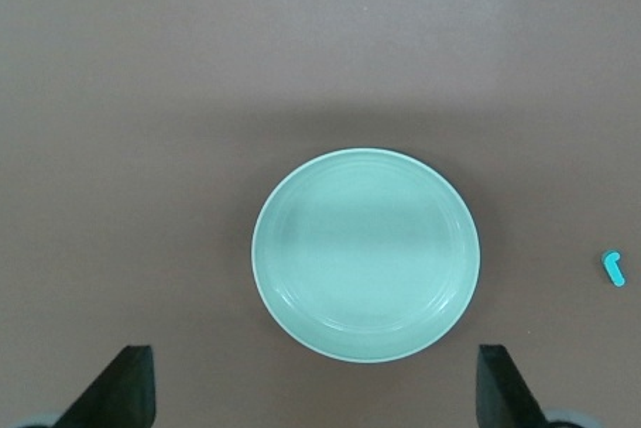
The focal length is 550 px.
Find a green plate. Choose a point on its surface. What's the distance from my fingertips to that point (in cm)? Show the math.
Where the fingertips would meet: at (317, 357), depth ~ 16.4 cm
Green plate: at (367, 242), depth ~ 49.4 cm
Ahead = object depth - fingertip depth = 49.4 - 16.4 = 33.0 cm
Right of the fingertips ~ 2.5 cm
Down from the fingertips ~ 2.1 cm
Total distance = sqrt(ahead**2 + right**2 + down**2) = sqrt(33.0**2 + 2.5**2 + 2.1**2) = 33.2 cm
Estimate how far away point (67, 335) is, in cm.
53.3
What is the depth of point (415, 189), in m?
0.481
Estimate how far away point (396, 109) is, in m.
0.475
